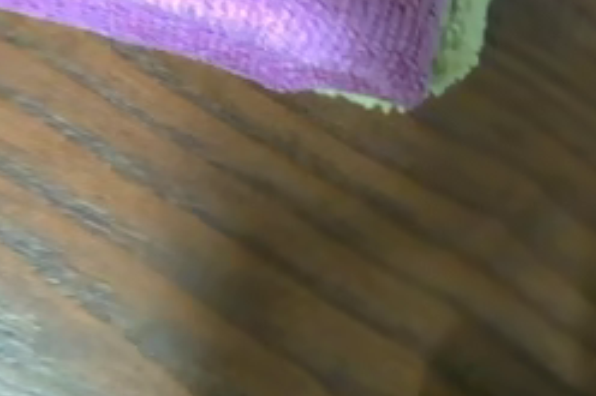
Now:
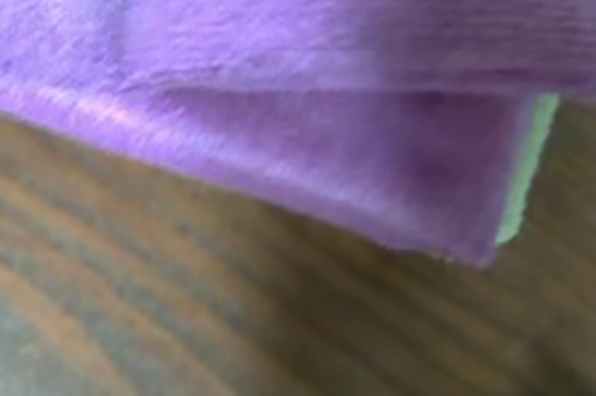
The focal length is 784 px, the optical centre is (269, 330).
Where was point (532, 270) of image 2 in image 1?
[505, 117]
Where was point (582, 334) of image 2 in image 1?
[578, 204]
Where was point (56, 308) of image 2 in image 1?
out of view
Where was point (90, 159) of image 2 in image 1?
out of view
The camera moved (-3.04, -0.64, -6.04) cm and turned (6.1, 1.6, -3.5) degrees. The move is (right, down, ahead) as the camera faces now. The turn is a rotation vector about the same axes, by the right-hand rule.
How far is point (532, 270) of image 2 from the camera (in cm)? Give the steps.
In image 1: (505, 117)
Lens distortion: small
With the camera's turn undone = (505, 117) rotated by (-6.1, -1.6, 3.5) degrees = (486, 219)
Parallax in y = 219 − 270 = -51 px
Pixels from centre = 219 − 330 = -111 px
Depth = (focal length × move down − pixels from centre × move ahead) ÷ parallax = (784 × (-0.64) − (-111) × (-6.04)) ÷ (-51) = (-501.76 − 670.44) ÷ (-51) = -1172.2 ÷ (-51) = 23.0 cm
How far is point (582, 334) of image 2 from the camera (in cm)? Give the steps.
In image 1: (578, 204)
Lens distortion: small
With the camera's turn undone = (578, 204) rotated by (-6.1, -1.6, 3.5) degrees = (554, 307)
Parallax in x = 554 − 582 = -28 px
Pixels from centre = 554 − 269 = 285 px
Depth = (focal length × move right − pixels from centre × move ahead) ÷ parallax = (784 × (-3.04) − 285 × (-6.04)) ÷ (-28) = (-2383.36 − (-1721.4)) ÷ (-28) = -661.96 ÷ (-28) = 23.6 cm
